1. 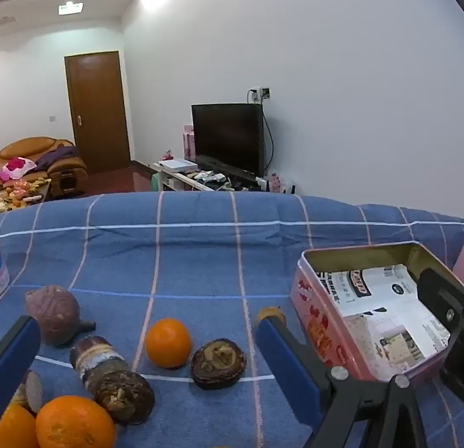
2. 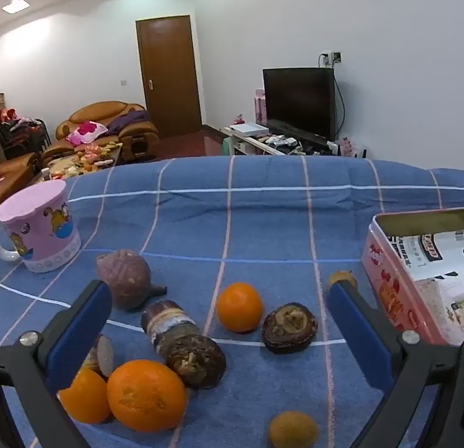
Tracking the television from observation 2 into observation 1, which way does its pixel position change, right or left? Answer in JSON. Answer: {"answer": "left"}
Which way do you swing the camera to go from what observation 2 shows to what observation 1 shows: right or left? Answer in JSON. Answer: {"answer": "right"}
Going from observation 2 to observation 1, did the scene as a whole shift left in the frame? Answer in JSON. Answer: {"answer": "yes"}
